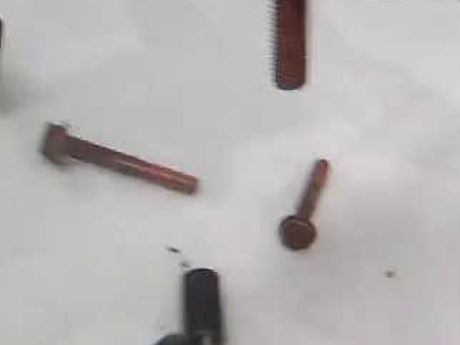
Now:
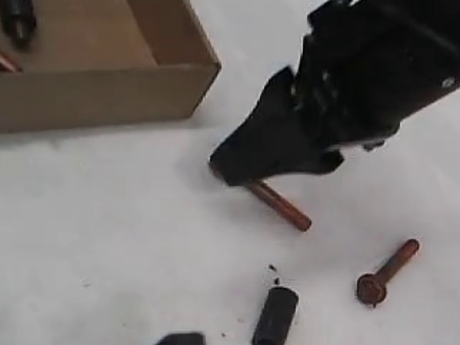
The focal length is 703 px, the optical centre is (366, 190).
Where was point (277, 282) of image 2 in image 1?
[186, 265]
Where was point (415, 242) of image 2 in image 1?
[324, 162]
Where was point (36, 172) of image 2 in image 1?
out of view
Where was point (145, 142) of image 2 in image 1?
out of view
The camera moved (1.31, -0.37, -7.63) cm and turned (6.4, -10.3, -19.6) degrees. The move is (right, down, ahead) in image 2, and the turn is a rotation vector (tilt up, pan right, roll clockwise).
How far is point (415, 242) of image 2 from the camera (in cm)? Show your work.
Match in image 1: (324, 162)
Lens distortion: small
With the camera's turn undone = (324, 162) rotated by (-6.4, 10.3, 19.6) degrees = (447, 248)
Parallax in x = 447 - 415 = 32 px
Pixels from centre = 447 - 366 = 81 px
Depth = (focal length × move right - pixels from centre × move ahead) / parallax = (703 × 1.31 - 81 × (-7.63)) / 32 = (920.93 - (-618.03)) / 32 = 1538.96 / 32 = 48.1 cm
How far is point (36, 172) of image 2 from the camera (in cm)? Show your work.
Match in image 1: out of view, so can't triangulate
Estimated depth ≈ 36.5 cm
